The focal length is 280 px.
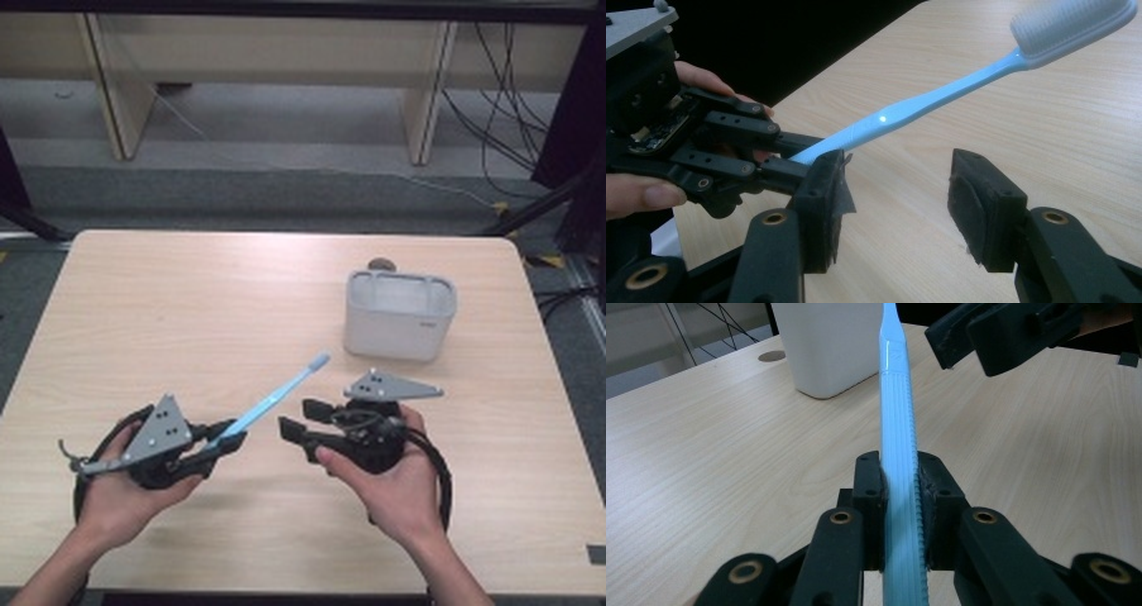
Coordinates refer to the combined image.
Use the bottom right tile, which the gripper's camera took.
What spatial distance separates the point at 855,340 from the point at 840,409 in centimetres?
8.3

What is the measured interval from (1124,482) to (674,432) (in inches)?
16.73

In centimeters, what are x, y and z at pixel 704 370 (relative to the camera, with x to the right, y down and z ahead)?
(-26.2, -13.0, 41.9)

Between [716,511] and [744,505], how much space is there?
21 millimetres

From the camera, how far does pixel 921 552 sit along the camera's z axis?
68 mm

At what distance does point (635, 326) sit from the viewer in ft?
3.976

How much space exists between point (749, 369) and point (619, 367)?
4.178 feet

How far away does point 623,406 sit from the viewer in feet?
1.117

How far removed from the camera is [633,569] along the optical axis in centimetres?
17.7

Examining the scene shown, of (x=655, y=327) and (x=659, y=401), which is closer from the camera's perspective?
(x=659, y=401)

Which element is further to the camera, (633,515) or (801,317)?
(801,317)

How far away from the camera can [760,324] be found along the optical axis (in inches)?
64.62

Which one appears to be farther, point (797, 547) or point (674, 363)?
point (674, 363)

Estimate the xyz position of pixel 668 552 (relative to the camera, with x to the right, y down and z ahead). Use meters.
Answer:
(-0.140, 0.067, 0.185)

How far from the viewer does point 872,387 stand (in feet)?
1.158

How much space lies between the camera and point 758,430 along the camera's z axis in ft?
0.948

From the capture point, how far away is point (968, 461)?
241 millimetres
